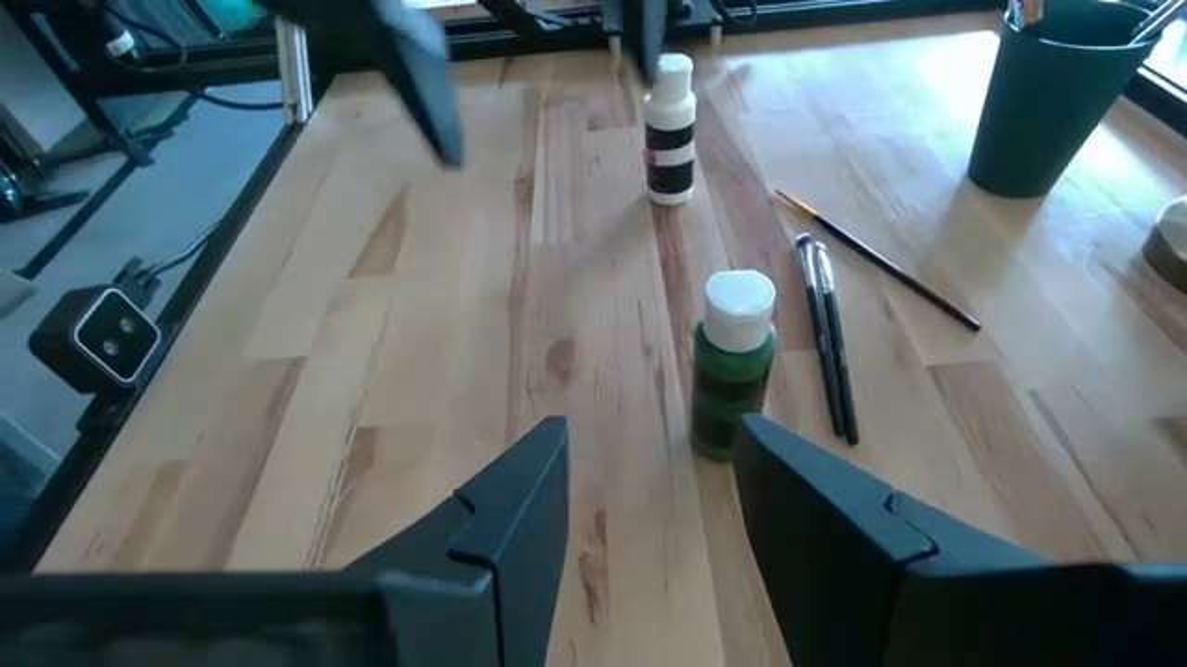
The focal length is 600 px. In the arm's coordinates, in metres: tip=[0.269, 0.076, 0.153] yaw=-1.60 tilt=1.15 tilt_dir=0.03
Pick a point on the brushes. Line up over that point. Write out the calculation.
Brushes: at (826, 343)
Going straight down, the gripper lands: below the image
Error right in the image: about 0.091 m
Error up in the image: about 0.169 m
Image right, in the arm's axes = (cos(yaw), sin(yaw)) = (cos(-1.60), sin(-1.60)) = (-0.029, -1.000)
Image up, in the arm's axes = (-sin(yaw), cos(yaw)) = (1.000, -0.029)
Move = error right * image right + error up * image up = 0.091 * (-0.029, -1.000) + 0.169 * (1.000, -0.029) = (0.166, -0.096) m
Target = tip + move = (0.269, 0.076) + (0.166, -0.096) = (0.435, -0.020) m
Length of the move = sqrt(0.166^2 + (-0.096)^2) = 0.192 m
Lined up before the move (within 0.02 m)? 0.192 >= 0.02, so no
